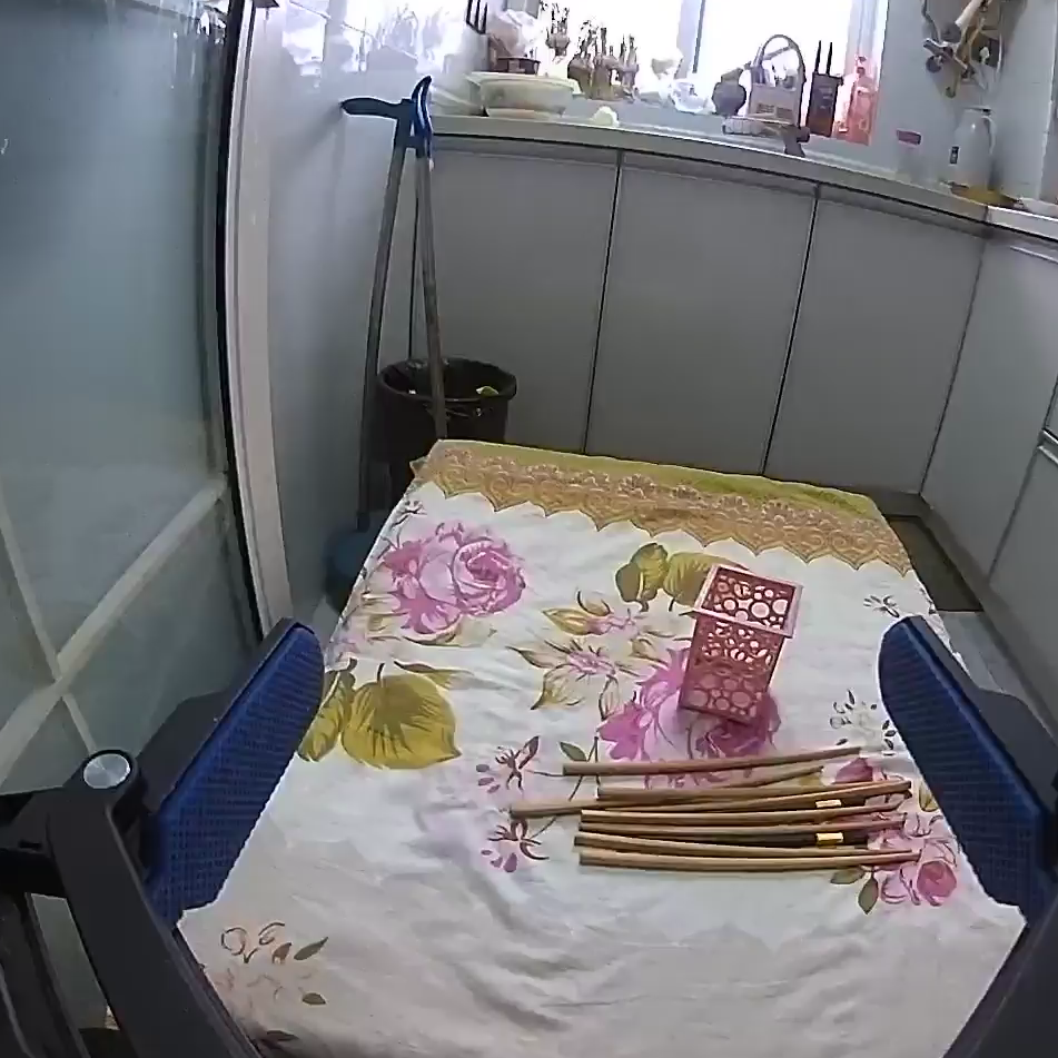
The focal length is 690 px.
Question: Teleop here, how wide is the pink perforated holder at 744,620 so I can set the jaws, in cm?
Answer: 6.6 centimetres.

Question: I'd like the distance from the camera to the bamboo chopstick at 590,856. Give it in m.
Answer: 0.378 metres.

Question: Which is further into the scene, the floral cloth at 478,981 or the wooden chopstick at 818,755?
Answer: The wooden chopstick.

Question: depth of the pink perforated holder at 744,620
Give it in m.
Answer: 0.480 metres.

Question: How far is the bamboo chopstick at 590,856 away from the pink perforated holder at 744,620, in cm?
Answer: 20.1 centimetres.

